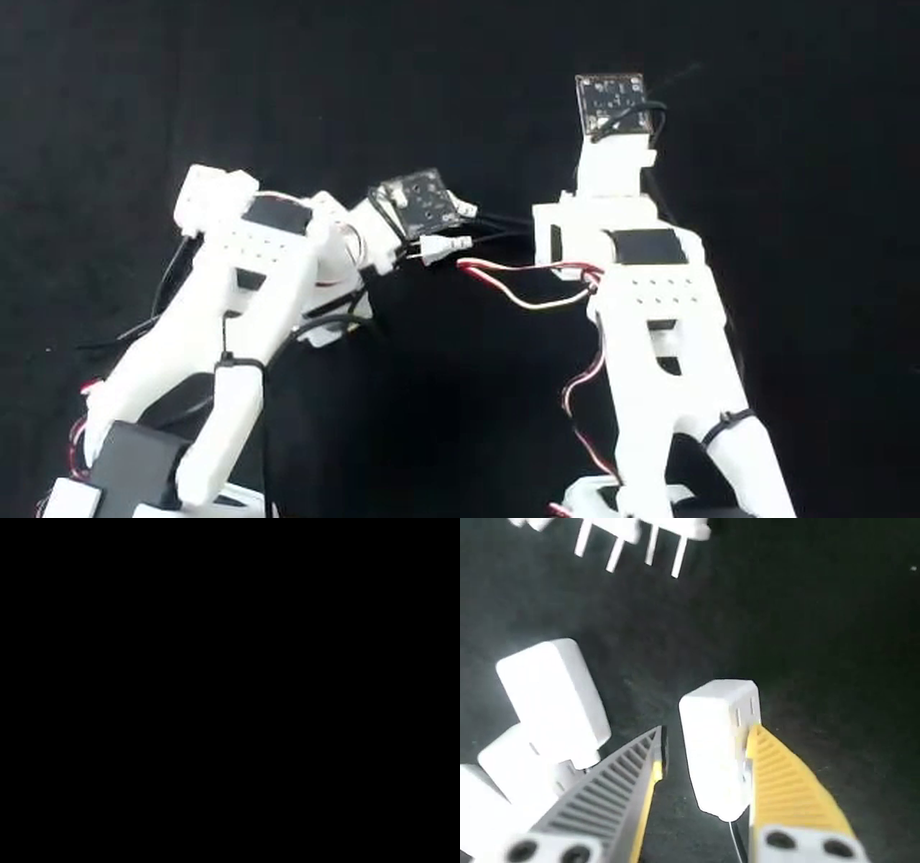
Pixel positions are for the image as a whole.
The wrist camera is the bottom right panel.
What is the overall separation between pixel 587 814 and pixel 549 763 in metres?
0.071

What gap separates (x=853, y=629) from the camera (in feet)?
0.415

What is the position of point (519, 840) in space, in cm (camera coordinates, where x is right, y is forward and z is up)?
(-3.6, 7.2, -3.4)

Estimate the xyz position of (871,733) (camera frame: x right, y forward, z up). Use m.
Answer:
(0.079, 0.137, -0.020)

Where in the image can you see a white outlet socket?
(715, 748)

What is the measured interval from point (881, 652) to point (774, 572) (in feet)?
0.169

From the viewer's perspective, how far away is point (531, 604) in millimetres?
147

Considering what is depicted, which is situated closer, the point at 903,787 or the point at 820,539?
the point at 820,539

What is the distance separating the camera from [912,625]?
12.3 centimetres

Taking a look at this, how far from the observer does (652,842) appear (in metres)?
0.173

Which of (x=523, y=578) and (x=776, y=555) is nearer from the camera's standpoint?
(x=776, y=555)

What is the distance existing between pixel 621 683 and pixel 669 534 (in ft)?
0.218

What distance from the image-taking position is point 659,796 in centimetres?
16.4

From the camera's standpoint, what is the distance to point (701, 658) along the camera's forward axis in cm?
14.0

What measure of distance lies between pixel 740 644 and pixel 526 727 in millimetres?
98

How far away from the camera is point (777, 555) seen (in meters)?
0.123

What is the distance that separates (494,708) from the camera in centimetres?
16.7
